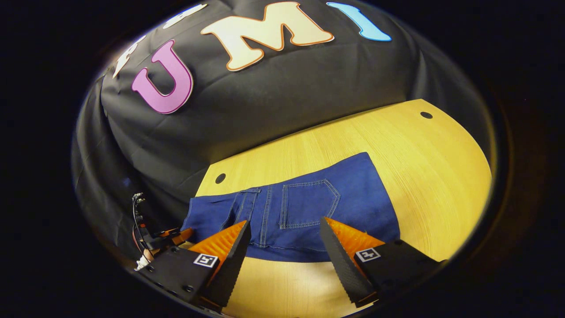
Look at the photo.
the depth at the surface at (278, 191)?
Its depth is about 326 mm.

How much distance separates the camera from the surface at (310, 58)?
Estimated at 312 mm.

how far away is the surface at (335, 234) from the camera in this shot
Its depth is about 106 mm.

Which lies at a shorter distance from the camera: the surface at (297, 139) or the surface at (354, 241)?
Should be the surface at (354, 241).

